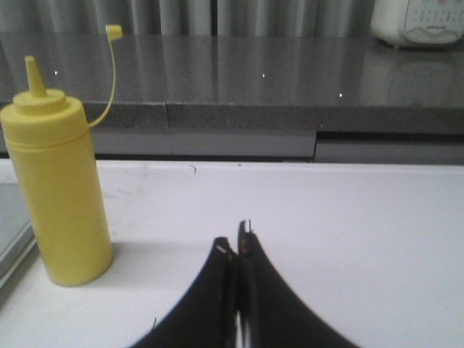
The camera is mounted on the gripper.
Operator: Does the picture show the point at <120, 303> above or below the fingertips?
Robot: In the picture, the point at <120, 303> is below the fingertips.
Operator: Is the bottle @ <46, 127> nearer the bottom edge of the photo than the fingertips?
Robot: No.
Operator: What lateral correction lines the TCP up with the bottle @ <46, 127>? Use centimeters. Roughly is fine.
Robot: 14 cm left, more or less.
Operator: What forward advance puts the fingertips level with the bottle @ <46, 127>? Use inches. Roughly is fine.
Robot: Roughly 7 in.
